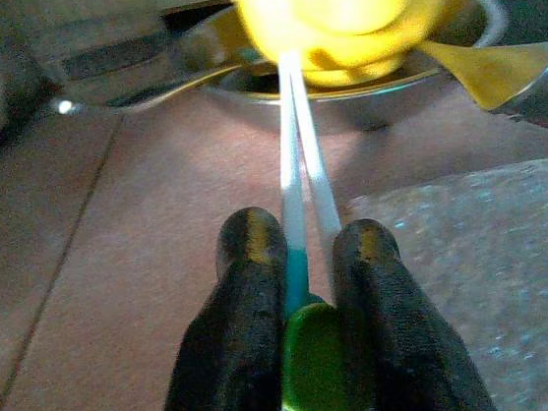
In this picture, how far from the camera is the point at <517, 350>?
Approx. 8.5 cm
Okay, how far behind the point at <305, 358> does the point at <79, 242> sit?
Approx. 8.4 cm
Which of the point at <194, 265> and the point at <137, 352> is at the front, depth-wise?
The point at <137, 352>
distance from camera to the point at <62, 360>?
Approx. 12.1 cm
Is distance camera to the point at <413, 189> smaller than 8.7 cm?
No
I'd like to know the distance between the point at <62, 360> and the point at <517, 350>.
Approx. 12.4 cm
